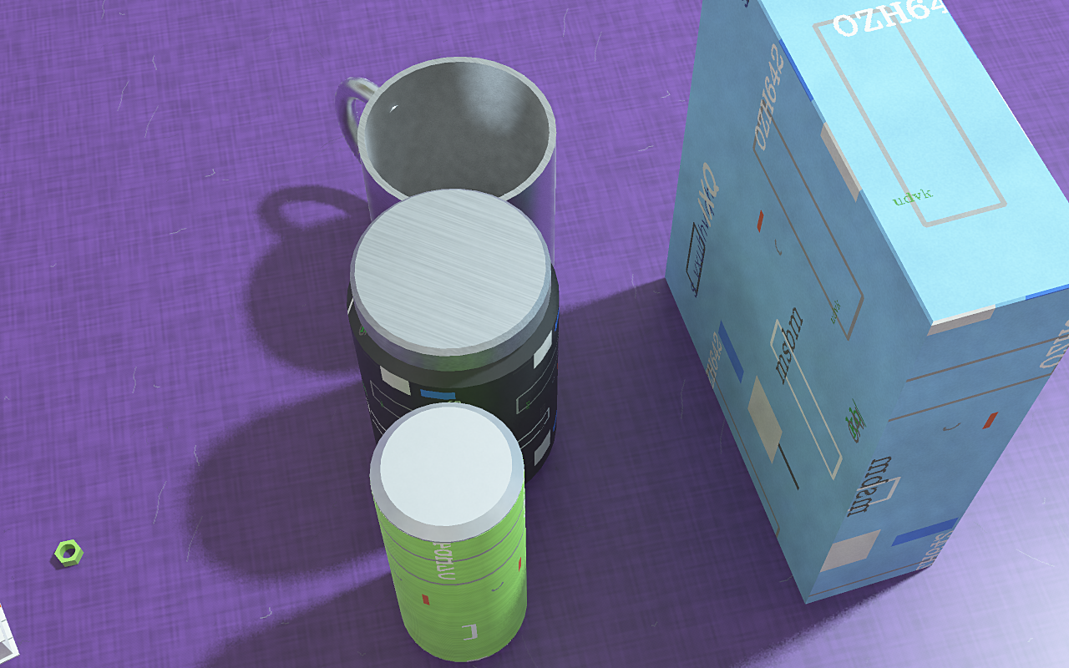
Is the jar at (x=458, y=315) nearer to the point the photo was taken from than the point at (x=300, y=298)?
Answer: Yep.
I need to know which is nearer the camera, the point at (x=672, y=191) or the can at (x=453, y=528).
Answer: The can at (x=453, y=528).
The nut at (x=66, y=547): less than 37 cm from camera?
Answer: Nope.
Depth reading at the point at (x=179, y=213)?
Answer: Roughly 70 cm.
